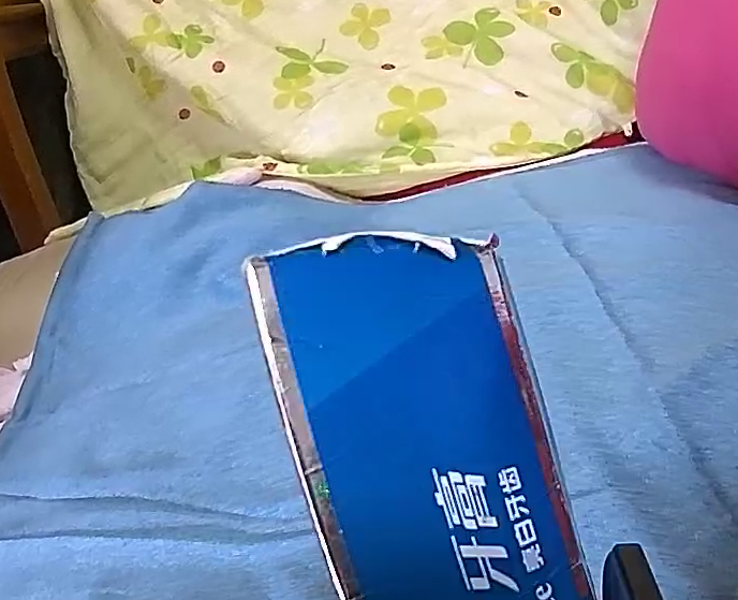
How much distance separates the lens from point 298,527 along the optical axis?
0.321 metres

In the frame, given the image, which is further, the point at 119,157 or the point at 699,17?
the point at 119,157

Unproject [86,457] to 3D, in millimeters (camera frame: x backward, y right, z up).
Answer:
(-445, -212, -107)

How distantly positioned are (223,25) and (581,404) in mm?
833

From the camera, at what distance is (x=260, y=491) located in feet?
1.171

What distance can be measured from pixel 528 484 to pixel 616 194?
551 millimetres

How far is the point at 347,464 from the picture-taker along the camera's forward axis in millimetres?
84

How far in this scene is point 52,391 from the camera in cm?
57.5

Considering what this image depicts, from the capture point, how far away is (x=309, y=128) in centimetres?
87.1

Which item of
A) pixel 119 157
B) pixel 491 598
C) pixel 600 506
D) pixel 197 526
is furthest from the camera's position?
pixel 119 157

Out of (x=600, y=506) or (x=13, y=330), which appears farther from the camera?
(x=13, y=330)

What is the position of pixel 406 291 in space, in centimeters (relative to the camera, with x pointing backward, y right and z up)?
(-9.4, 0.5, 0.1)

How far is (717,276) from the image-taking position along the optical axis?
0.393m

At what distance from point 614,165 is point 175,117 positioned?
69.7 centimetres

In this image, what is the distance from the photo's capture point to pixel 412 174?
2.624 ft

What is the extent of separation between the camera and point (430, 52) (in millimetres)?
915

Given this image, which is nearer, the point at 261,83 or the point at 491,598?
the point at 491,598

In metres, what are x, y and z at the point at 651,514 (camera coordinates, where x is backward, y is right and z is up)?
(-0.244, 0.116, -0.088)

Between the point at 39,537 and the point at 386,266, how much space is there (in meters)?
0.390

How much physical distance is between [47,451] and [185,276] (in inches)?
9.21

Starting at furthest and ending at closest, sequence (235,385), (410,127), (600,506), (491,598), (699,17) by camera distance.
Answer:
(410,127) → (699,17) → (235,385) → (600,506) → (491,598)

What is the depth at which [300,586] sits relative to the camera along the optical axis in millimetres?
283

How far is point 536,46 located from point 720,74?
1.386ft
